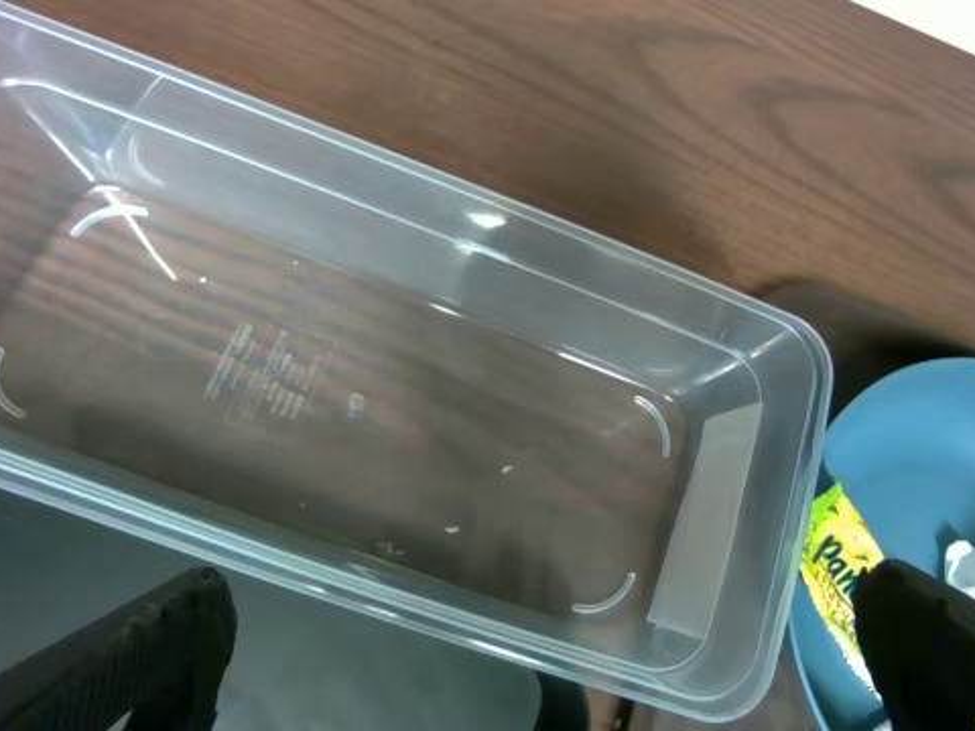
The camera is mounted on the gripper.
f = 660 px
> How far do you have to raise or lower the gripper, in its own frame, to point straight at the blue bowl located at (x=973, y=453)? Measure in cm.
10.8 cm down
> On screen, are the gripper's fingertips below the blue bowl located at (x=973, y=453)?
yes
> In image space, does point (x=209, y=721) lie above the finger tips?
no
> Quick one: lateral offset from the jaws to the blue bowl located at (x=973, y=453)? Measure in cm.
21.0 cm right
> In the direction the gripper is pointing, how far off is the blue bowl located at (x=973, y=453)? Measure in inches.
7.9 in
